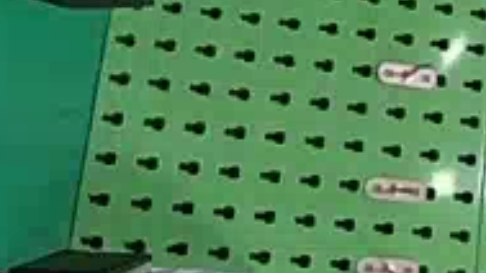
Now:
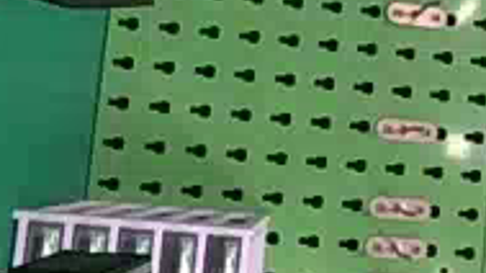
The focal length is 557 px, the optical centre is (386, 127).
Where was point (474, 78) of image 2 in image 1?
[463, 138]
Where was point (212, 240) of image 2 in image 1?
out of view
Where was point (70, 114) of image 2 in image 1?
[56, 172]
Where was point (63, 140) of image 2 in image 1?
[47, 198]
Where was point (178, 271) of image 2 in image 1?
out of view
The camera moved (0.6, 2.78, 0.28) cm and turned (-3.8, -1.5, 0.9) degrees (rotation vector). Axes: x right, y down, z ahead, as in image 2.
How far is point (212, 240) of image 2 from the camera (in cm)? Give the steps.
Same point in image 1: out of view, so can't triangulate
Depth ≈ 54.4 cm
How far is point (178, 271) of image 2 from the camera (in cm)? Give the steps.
Same point in image 1: out of view, so can't triangulate
Depth ≈ 52.9 cm
